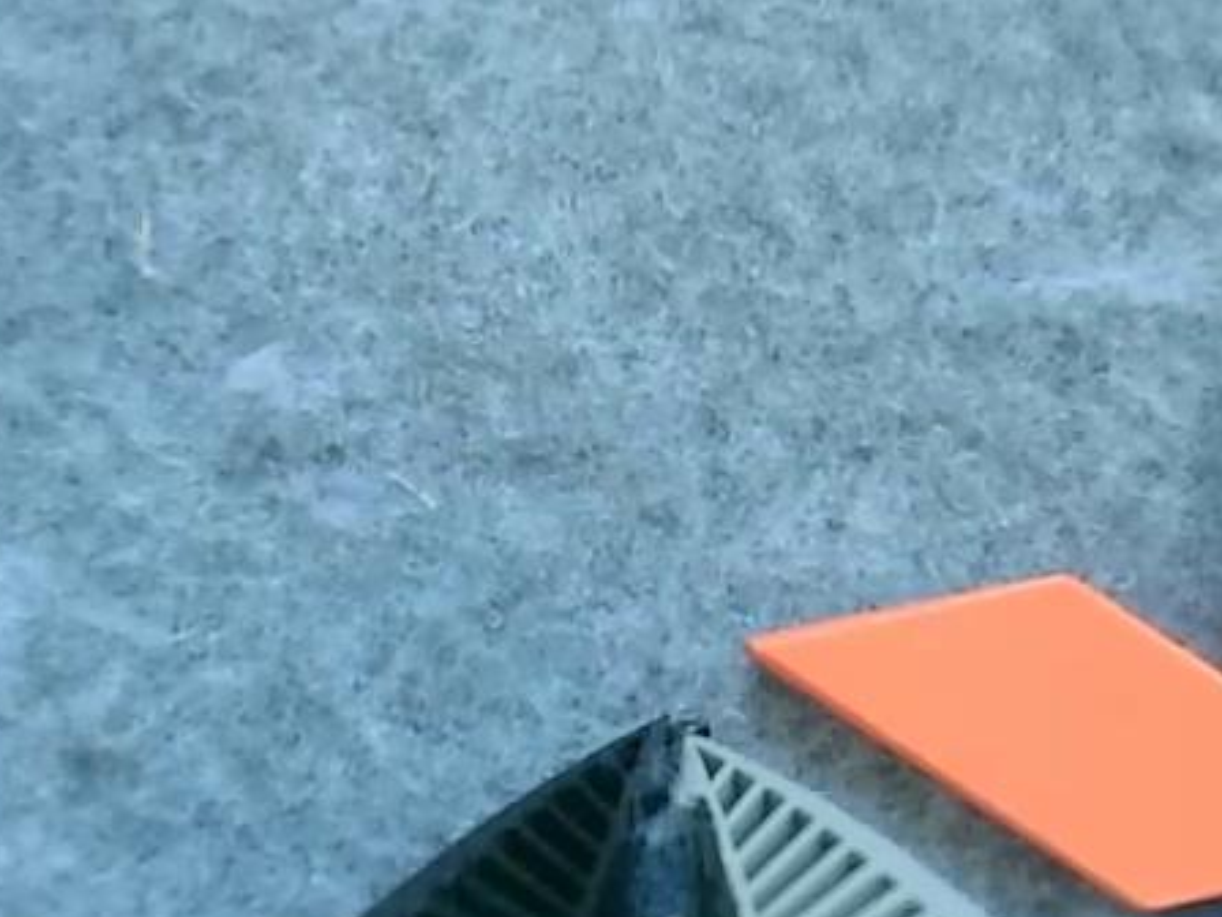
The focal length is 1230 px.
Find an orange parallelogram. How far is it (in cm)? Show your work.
Location: (1062, 713)
Opposite edges: (1038, 843), (1169, 639)
Span in the image = √((1169 - 1038)² + (843 - 639)²) = 242 px
Actual span ≈ 2.4 cm
Depth = focal length × actual span / span in the image = 1230 × 2.4 / 242 = 12.2 cm
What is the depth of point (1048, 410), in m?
0.136
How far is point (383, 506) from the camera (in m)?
0.133
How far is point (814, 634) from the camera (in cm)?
12.5
